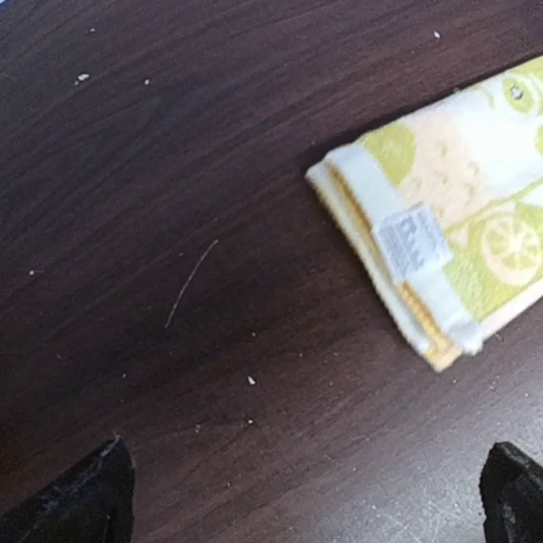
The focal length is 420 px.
1. How far do I need to slide sideways to line up with the towel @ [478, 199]? Reply in plain English.
Just about 9 centimetres right.
2. Please report the distance between the lens and the towel. Reply in plain English.
The depth is 22 centimetres.
3. Robot, how far up or down in your own frame do you need to shift to line up with the towel? Reply in plain English.
Moving 2 centimetres up aligns it.
